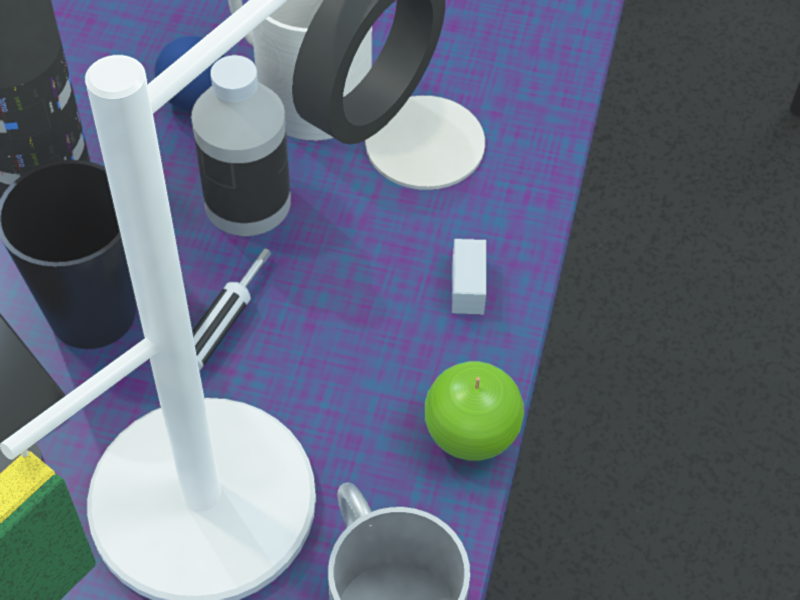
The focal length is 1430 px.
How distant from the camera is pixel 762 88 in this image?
90.70 inches

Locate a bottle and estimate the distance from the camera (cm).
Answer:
[242,150], 96.0 cm

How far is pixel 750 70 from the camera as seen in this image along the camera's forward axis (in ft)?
7.632

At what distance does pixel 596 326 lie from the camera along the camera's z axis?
2035 mm

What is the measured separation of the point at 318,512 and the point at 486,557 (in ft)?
0.363

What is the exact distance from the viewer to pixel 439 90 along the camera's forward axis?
1122mm

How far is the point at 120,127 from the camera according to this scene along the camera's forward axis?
0.600 m

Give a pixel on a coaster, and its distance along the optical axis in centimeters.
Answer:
(428, 144), 108.5 centimeters

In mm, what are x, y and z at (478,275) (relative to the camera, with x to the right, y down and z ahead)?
(54, -17, 989)

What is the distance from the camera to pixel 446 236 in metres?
1.041

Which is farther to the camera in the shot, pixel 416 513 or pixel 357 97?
pixel 416 513

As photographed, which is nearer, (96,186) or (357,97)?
(357,97)

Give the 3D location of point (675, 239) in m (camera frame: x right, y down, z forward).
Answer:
(0.410, -0.090, 2.126)

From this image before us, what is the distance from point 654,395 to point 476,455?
1107 millimetres

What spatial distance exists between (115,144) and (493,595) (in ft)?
4.235

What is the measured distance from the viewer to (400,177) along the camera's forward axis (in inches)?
41.97

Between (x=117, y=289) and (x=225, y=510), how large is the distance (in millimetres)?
162

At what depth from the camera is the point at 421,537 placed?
2.798 feet
